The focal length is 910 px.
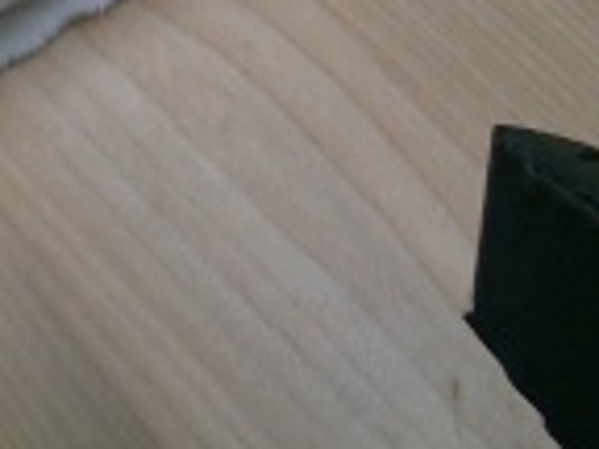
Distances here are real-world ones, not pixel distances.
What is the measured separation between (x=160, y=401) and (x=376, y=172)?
0.06 metres

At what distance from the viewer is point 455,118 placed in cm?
19.4

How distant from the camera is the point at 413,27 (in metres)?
0.20

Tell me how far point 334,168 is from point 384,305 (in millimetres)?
28

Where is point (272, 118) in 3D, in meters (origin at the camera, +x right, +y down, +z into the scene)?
(-0.006, -0.021, 0.181)

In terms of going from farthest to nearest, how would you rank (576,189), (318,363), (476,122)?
1. (476,122)
2. (318,363)
3. (576,189)

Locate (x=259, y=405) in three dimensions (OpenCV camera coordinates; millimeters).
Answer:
(-7, 31, 159)

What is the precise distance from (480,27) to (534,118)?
0.02m

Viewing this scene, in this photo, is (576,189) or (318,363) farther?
(318,363)

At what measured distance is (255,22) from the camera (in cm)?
18.8

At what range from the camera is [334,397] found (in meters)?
0.16

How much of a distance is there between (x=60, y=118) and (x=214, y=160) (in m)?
0.03

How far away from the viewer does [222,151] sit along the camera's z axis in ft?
0.57

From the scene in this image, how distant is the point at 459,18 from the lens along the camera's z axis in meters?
0.20

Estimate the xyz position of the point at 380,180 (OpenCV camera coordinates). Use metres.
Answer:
(0.015, -0.009, 0.183)

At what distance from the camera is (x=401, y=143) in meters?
0.19

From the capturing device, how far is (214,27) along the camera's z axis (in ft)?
0.60

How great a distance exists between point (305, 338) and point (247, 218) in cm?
2.4

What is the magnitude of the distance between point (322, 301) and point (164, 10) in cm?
6.7

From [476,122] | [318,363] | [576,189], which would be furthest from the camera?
[476,122]

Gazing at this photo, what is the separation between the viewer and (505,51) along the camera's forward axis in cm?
20.5
